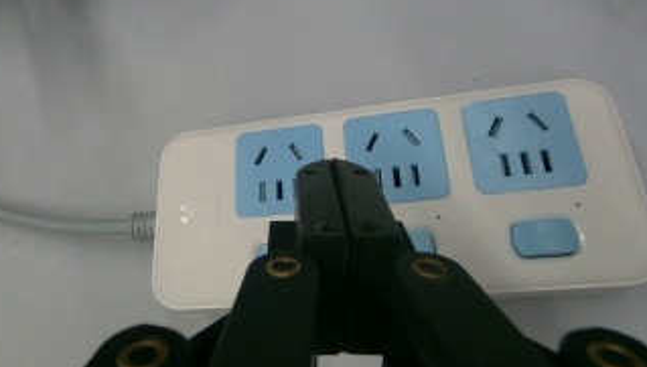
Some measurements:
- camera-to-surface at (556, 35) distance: 19.6cm.
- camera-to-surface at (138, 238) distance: 17.7cm.
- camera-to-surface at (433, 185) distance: 15.3cm.
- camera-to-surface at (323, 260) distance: 7.3cm.
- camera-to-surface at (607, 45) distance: 19.1cm.
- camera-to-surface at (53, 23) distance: 25.3cm.
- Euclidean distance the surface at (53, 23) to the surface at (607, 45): 29.3cm.
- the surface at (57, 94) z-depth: 23.4cm.
